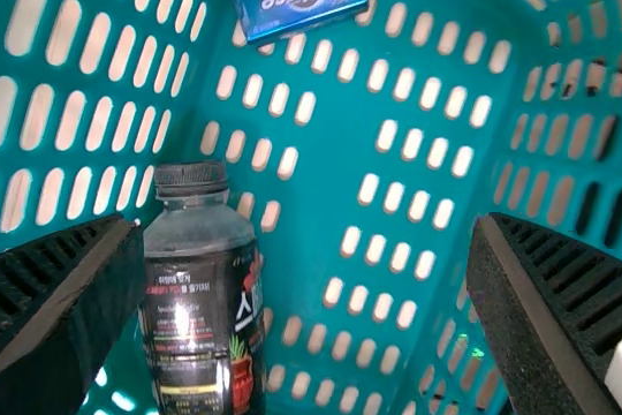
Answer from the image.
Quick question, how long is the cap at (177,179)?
Approximately 0.039 metres
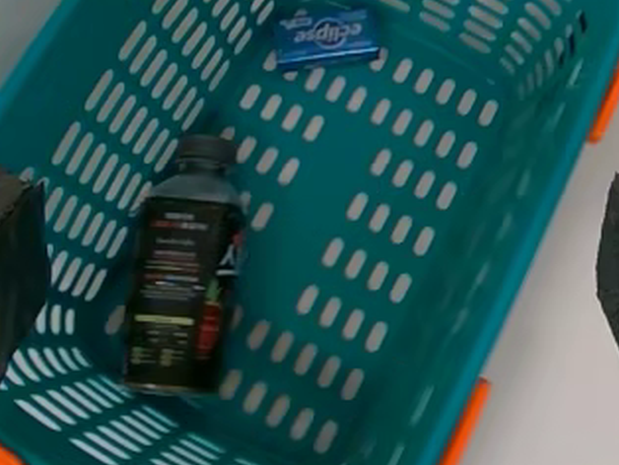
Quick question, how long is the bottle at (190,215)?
Approximately 0.160 metres
